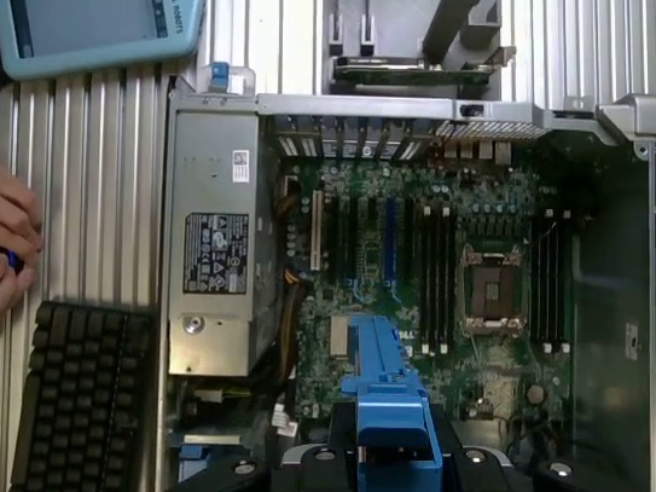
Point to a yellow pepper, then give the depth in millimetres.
I don't see any yellow pepper in this image.

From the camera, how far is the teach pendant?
529 millimetres

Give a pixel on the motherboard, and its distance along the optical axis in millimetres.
x=448, y=266, 523 millimetres

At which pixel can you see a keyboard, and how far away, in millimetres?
x=80, y=410, 519 millimetres

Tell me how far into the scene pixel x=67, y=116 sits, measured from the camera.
558 millimetres

